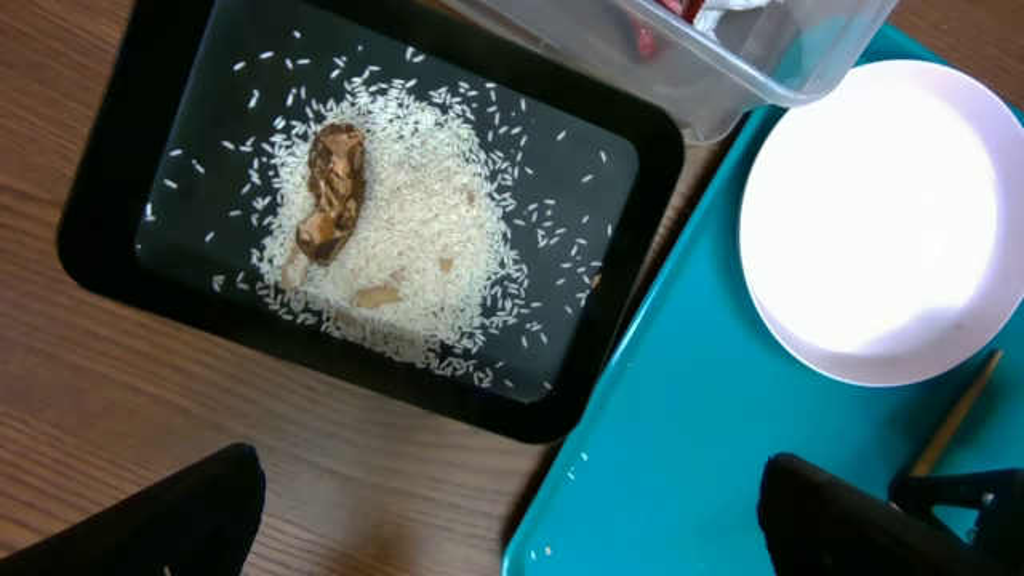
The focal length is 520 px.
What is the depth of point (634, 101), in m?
0.26
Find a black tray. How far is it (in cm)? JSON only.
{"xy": [96, 226], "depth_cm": 26.0}
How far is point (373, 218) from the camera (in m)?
0.29
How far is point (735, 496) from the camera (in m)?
0.33
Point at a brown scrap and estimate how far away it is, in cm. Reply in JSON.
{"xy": [333, 191], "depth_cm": 26.4}
